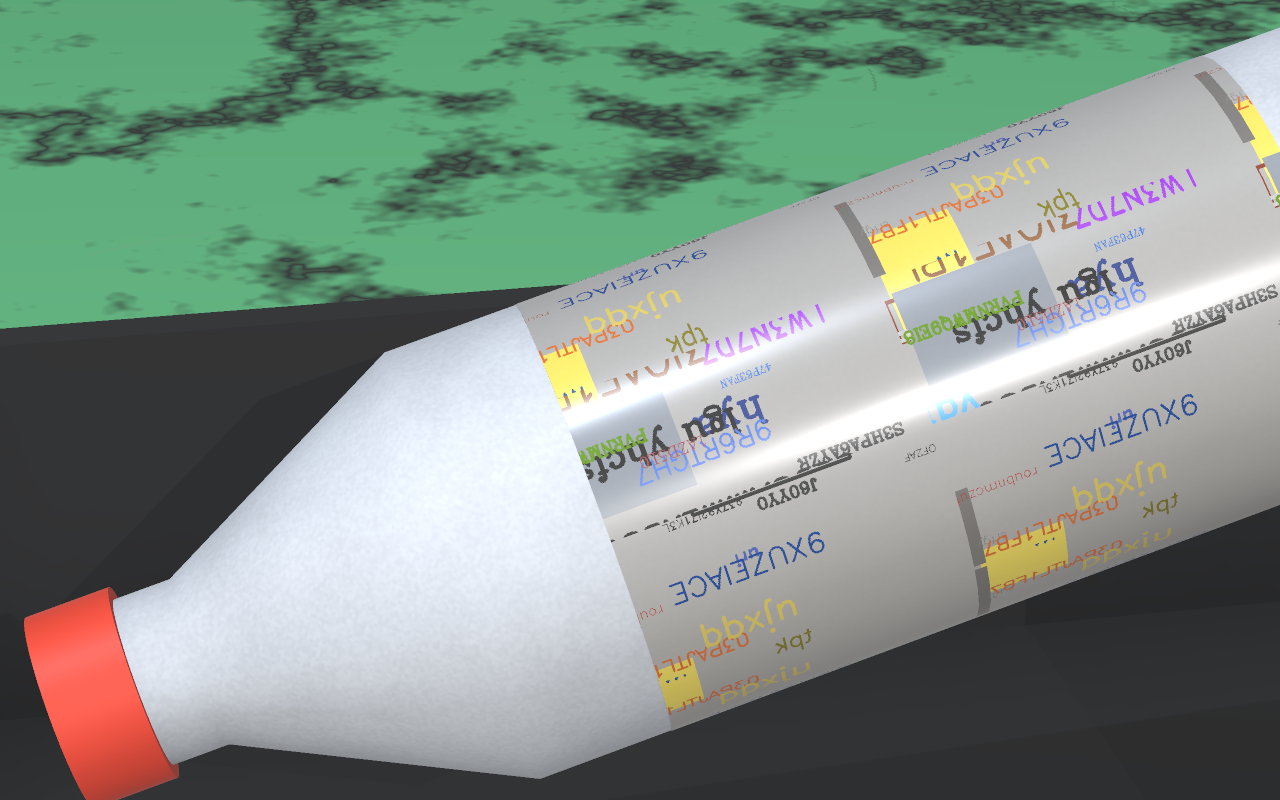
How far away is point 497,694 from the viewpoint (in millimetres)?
516

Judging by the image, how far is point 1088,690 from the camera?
659mm

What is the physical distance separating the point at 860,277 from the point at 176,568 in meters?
0.180

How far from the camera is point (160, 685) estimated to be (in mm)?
527

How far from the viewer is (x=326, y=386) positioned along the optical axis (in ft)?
2.109

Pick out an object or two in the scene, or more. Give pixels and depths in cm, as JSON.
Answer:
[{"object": "bottle", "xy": [735, 459], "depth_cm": 51.2}]

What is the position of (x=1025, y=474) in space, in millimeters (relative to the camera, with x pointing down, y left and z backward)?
(11, -55, -518)

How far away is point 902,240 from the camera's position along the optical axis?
0.522 m

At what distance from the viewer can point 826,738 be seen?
0.644m

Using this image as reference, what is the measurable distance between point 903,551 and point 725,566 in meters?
0.026

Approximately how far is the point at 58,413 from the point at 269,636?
0.128m

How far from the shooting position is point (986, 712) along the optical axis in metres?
0.652

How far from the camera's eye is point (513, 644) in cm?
51.2

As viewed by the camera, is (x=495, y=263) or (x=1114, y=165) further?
(x=495, y=263)

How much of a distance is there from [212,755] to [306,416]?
62 mm

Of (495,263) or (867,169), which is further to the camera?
(867,169)

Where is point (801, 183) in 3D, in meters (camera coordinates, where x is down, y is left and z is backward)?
(-0.055, -0.041, -0.929)

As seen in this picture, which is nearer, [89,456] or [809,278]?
[809,278]
